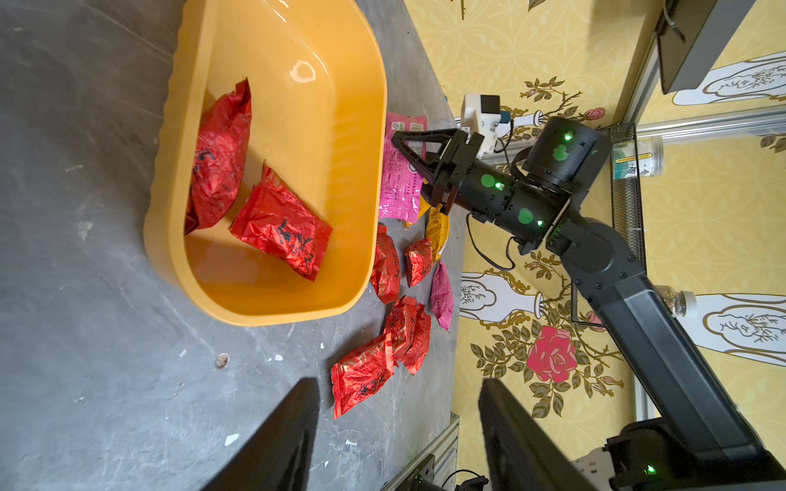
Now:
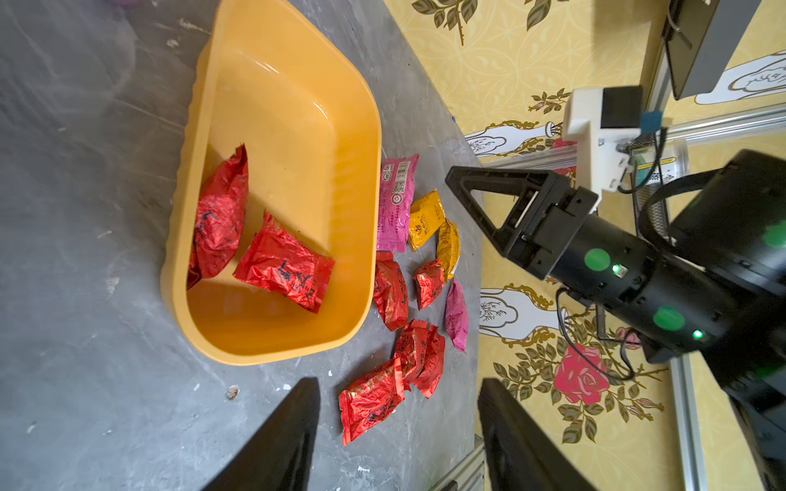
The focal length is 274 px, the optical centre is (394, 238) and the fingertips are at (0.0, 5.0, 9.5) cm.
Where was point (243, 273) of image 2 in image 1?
[239, 229]
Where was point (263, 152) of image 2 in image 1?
[260, 100]
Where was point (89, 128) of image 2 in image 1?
[54, 35]
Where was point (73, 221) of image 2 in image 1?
[33, 147]
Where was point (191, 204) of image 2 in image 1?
[190, 137]
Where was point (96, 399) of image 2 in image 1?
[65, 361]
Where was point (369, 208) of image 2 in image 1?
[372, 172]
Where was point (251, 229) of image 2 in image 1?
[248, 181]
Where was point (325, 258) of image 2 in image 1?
[324, 223]
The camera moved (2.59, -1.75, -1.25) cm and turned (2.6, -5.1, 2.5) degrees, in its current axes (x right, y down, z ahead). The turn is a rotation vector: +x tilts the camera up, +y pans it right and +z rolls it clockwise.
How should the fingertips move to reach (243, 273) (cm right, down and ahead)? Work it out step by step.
In image 1: (239, 229)
Lens distortion: small
With the camera's turn undone = (239, 229) rotated by (-2.6, 5.1, -2.5) degrees = (270, 248)
Parallax in x = 270 − 243 = 27 px
Pixels from centre = 270 − 394 = -124 px
Depth = (focal length × move right − pixels from centre × move ahead) / parallax = (274 × 2.59 − (-124) × (-1.25)) / 27 = (709.66 − 155) / 27 = 554.66 / 27 = 20.5 cm
Right of the camera = (x − centre x) × depth / focal length = (243 − 394) × 20.5 / 274 = -11.3 cm
Down from the camera = (y − centre y) × depth / focal length = (273 − 238) × 20.5 / 274 = 2.6 cm
Offset = (right, down, depth) − fingertips = (-11.3, 2.6, 20.5) − (0.0, 5.0, 9.5) = (-11.3, -2.4, 11.0) cm
Would the fingertips close on that exact spot? no
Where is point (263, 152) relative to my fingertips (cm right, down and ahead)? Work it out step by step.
In image 1: (260, 100)
Lens distortion: small, but non-square pixels can throw off triangulation
Depth by eye ≈ 25.2 cm
Right of the camera ≈ -12.0 cm
Down from the camera ≈ -7.4 cm
Offset = (right, down, depth) − fingertips = (-12.0, -7.4, 25.2) − (0.0, 5.0, 9.5) = (-12.0, -12.4, 15.7) cm
Would the fingertips close on that exact spot? no
